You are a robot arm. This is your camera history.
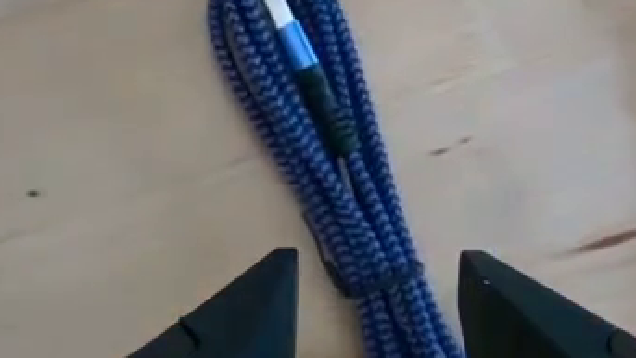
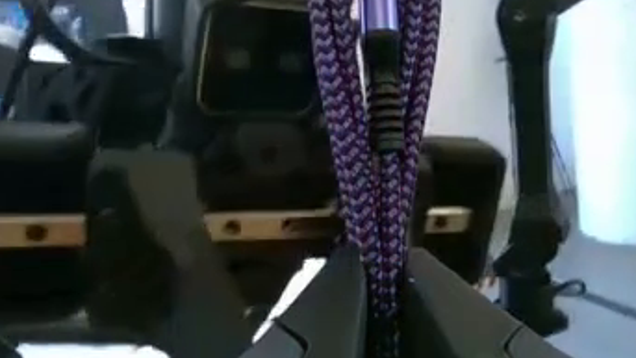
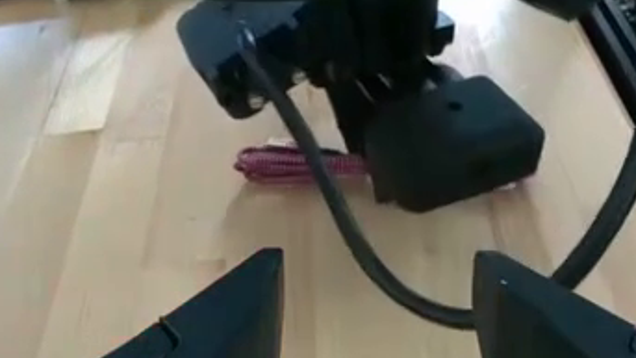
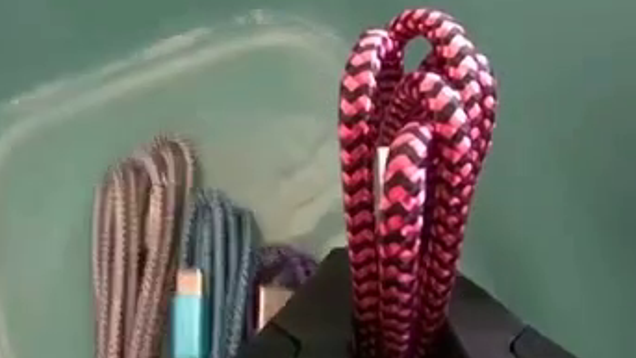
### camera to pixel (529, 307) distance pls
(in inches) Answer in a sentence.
The photo places pixel (529, 307) at a depth of 7.1 inches.

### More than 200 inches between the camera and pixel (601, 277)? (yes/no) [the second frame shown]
no

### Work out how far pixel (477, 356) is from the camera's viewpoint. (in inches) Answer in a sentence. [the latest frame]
Measured from the camera, pixel (477, 356) is 2.6 inches away.

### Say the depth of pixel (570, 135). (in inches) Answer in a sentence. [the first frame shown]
Along the camera's viewing axis, pixel (570, 135) is 6.2 inches out.

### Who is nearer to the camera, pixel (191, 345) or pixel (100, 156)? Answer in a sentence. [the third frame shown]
Of pixel (100, 156) and pixel (191, 345), the one nearer the lens is pixel (191, 345).

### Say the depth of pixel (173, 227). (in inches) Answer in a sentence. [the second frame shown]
The photo places pixel (173, 227) at a depth of 7.0 inches.

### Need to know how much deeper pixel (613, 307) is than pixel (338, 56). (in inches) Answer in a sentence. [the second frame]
The range offset of pixel (613, 307) beyond pixel (338, 56) is 98.5 inches.

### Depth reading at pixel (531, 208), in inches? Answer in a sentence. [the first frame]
The camera is separated from pixel (531, 208) by 6.0 inches.

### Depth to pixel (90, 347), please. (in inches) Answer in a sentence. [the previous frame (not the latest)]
Seen from the camera, pixel (90, 347) lies at a depth of 12.0 inches.

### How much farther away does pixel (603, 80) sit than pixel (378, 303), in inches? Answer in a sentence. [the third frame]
Along the depth axis, pixel (603, 80) lies beyond pixel (378, 303) by 3.2 inches.

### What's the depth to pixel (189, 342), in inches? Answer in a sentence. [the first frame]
From the look of it, pixel (189, 342) is 2.8 inches from the camera.

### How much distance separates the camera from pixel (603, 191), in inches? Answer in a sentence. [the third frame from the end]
From the lens, pixel (603, 191) is about 126.9 inches away.

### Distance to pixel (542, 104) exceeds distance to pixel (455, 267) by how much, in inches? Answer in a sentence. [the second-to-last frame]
Along the depth axis, pixel (542, 104) lies beyond pixel (455, 267) by 2.6 inches.

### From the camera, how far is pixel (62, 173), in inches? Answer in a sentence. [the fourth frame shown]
The camera sees pixel (62, 173) at a depth of 8.0 inches.

